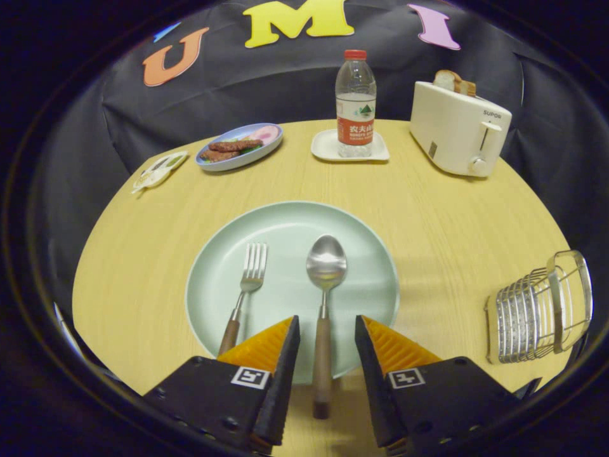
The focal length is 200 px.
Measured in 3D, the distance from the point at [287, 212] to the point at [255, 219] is 3.9 centimeters.
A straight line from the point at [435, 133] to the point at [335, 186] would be 20.7 centimeters long.
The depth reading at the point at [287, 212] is 23.8 centimeters.
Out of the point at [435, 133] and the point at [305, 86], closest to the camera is the point at [435, 133].
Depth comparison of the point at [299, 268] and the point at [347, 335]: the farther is the point at [299, 268].
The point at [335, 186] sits 29.2 centimeters from the camera.
